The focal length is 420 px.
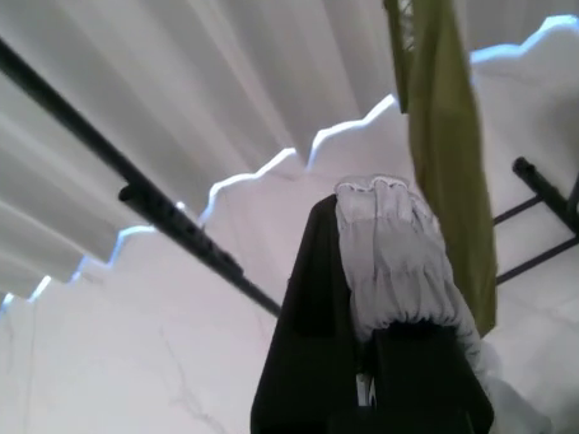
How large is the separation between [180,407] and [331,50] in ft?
3.510

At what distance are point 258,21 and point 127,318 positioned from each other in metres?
0.974

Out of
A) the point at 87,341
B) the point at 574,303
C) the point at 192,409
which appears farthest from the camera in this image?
the point at 87,341

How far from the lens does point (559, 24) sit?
1.304 meters

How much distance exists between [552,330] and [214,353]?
0.854 m

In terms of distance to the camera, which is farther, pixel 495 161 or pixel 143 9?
pixel 495 161

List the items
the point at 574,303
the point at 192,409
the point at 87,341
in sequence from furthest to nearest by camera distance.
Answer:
the point at 87,341, the point at 192,409, the point at 574,303

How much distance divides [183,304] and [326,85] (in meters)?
0.804

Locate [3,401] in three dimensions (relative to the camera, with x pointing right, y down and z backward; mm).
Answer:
(-910, 588, -1340)

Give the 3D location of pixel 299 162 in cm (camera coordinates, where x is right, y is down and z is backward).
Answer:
(3.6, -18.6, -140.4)

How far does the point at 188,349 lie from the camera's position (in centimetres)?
119.7

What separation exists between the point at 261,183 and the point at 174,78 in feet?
1.481

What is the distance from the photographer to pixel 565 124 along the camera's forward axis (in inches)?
44.18

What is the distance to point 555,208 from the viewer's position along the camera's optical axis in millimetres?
1002

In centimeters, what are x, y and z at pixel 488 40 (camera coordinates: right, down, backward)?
(63.7, -56.8, -128.6)

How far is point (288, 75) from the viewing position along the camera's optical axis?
1.193m

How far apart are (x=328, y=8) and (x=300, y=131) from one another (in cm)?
38.7

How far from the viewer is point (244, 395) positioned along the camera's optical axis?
1.067 metres

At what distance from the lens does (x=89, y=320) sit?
4.548 feet

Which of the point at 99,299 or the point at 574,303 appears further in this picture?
the point at 99,299

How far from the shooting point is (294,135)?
1.332 meters

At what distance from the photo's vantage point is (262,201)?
54.32 inches

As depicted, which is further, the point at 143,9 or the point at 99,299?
the point at 99,299
